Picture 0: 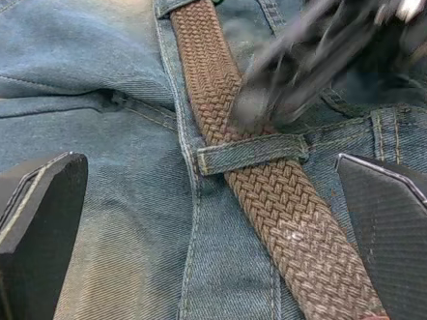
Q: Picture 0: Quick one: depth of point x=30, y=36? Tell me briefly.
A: Close to 23.5 centimetres.
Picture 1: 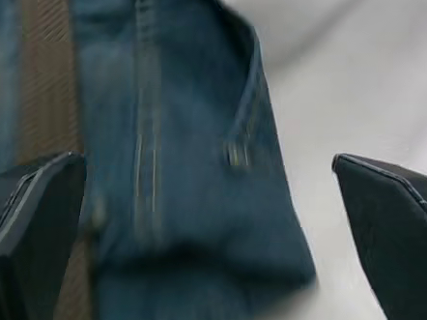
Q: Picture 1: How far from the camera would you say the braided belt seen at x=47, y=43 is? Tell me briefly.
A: Close to 21.4 centimetres.
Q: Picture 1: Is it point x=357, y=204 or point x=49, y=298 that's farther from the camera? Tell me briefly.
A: Point x=357, y=204, by depth.
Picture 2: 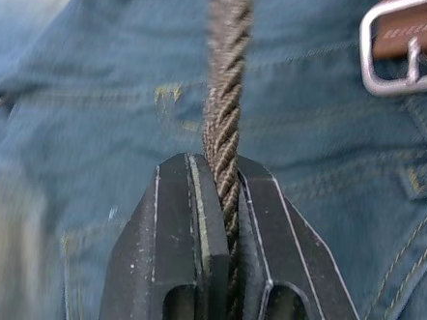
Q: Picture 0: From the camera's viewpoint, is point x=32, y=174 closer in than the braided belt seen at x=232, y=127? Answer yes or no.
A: Yes.
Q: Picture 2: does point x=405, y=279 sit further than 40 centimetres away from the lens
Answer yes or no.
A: No.
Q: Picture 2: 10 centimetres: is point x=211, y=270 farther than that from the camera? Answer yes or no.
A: No.
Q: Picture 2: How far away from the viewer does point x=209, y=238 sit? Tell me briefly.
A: Close to 6.3 centimetres.
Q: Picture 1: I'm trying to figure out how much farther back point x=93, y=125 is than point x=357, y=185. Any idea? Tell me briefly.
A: Roughly 10.1 centimetres farther from the camera.
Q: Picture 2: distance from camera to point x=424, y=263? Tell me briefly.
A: Depth: 16.2 centimetres.
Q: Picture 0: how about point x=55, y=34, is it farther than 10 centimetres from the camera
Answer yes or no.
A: Yes.
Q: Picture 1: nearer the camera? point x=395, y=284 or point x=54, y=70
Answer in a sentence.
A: Point x=395, y=284 is closer.
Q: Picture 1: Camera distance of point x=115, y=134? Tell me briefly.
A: Depth: 19.1 centimetres.
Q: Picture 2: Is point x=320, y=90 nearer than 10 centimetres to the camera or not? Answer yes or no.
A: No.
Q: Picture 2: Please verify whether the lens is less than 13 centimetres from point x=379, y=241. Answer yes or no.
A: No.
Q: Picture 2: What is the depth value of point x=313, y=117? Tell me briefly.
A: About 18.5 centimetres from the camera.
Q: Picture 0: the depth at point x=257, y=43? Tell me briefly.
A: Somewhere near 21.9 centimetres.
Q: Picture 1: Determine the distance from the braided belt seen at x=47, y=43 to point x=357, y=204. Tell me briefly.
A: approx 19.5 centimetres
